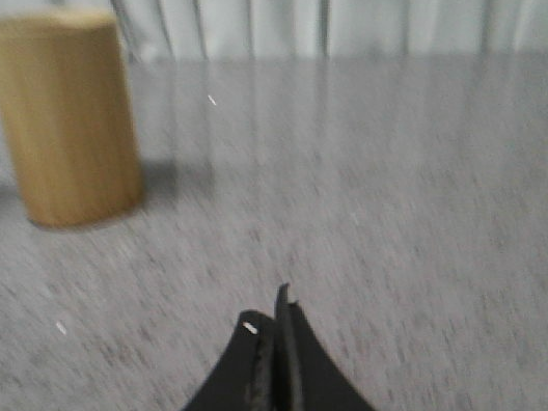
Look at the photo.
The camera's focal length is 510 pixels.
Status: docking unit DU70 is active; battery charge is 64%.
Give an estimate of the distance between the bamboo holder at (63, 116) and the spot at pixel (114, 74). (in meters)
Answer: 0.04 m.
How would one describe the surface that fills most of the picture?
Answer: It is a flat grey surface with a speckled pattern, resembling a countertop.
Tell me how far into the scene the bamboo holder at (63, 116) sits, measured from the camera. (in meters)
Answer: 0.28 m.
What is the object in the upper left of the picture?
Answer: It is a tan, roughly cylindrical object that resembles a wooden or bamboo holder.
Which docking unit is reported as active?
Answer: The active docking unit is DU70.
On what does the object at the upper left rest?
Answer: On the grey speckled surface
